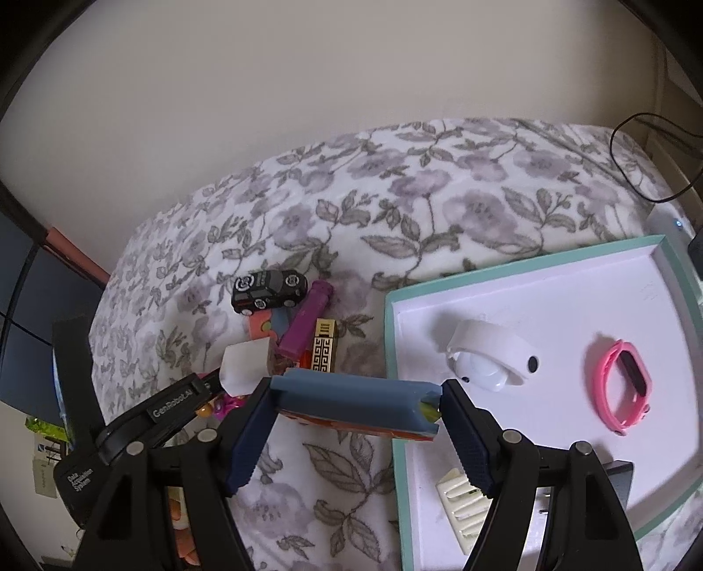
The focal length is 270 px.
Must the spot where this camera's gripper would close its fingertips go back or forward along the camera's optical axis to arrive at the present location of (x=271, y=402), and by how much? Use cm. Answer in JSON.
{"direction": "back", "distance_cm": 2.7}

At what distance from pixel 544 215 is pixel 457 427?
22.9cm

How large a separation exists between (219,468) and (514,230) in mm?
264

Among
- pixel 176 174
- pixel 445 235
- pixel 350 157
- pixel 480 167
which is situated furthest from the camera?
pixel 176 174

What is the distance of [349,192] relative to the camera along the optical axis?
0.301m

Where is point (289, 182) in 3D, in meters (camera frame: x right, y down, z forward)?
(-0.098, -0.187, 0.360)

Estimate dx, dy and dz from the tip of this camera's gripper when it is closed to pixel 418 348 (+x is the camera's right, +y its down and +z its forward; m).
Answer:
(0.044, -0.007, 0.066)

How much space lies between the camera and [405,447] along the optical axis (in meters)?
0.164

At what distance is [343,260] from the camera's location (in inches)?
10.13

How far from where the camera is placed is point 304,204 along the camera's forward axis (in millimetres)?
321

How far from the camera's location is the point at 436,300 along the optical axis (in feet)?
0.654

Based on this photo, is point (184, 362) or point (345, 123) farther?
point (345, 123)

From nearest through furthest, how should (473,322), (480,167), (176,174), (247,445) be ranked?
(247,445) → (473,322) → (480,167) → (176,174)

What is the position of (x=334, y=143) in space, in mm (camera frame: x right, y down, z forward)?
(-35, -262, 370)

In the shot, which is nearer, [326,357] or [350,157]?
[326,357]

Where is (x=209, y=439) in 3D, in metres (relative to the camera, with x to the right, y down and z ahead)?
(-0.047, 0.041, 0.070)

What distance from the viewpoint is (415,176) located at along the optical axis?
27.7 centimetres

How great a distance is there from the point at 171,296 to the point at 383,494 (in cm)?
39.6

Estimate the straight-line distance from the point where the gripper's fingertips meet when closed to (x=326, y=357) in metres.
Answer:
0.076

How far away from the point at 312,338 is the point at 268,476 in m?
0.128

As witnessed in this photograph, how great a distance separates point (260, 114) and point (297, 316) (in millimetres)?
384

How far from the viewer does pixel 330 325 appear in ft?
0.696

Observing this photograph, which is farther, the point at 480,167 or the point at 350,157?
the point at 350,157

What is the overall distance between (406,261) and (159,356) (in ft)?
1.134

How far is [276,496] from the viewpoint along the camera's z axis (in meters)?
0.181

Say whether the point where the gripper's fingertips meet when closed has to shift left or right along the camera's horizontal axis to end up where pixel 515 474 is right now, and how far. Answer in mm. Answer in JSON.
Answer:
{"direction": "right", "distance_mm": 42}

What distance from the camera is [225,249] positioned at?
34.3 cm
